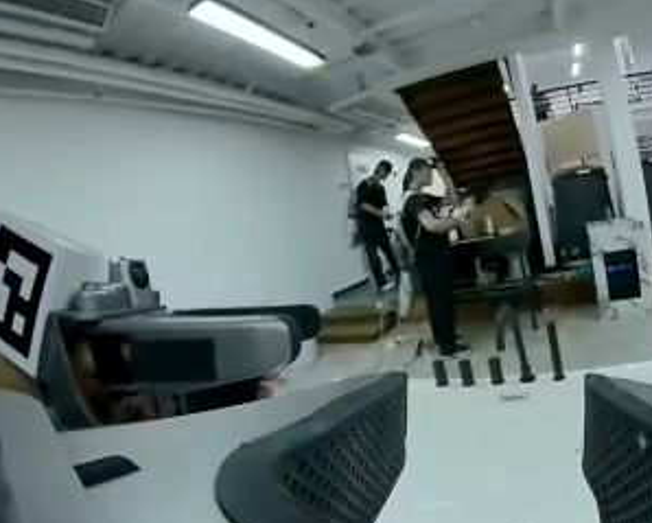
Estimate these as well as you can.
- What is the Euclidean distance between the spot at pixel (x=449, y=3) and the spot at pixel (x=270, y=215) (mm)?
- approx. 2892 mm
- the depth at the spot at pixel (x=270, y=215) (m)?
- approx. 4.040 m
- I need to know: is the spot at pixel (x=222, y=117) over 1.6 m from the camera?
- yes
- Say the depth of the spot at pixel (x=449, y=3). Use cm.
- approx. 188.5 cm
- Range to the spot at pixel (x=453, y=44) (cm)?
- approx. 275.4 cm
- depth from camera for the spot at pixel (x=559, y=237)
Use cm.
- approx. 275.5 cm
